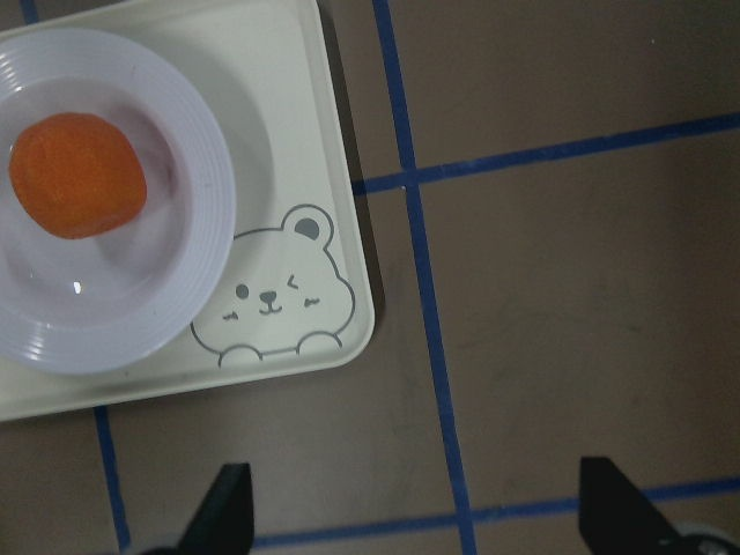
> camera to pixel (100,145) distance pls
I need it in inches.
13.1 inches
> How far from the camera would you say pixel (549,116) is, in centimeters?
34.7 centimeters
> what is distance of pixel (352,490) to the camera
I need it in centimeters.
36.9 centimeters
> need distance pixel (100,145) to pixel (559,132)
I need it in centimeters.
29.2 centimeters
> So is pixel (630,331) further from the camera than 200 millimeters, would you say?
yes
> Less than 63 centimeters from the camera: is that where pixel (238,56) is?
yes
